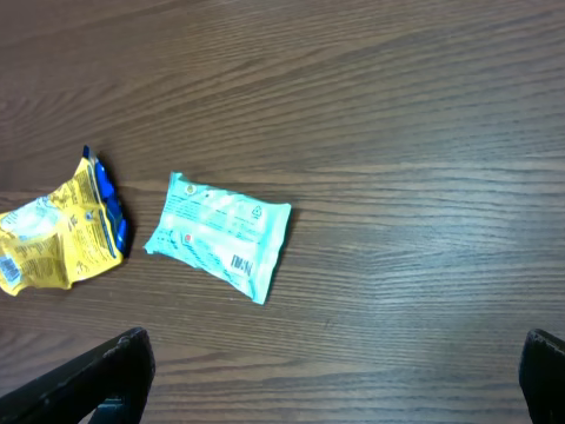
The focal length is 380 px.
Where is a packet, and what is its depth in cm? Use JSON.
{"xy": [221, 229], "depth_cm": 33.4}
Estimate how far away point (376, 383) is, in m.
0.30
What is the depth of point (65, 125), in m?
0.46
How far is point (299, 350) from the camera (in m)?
0.32
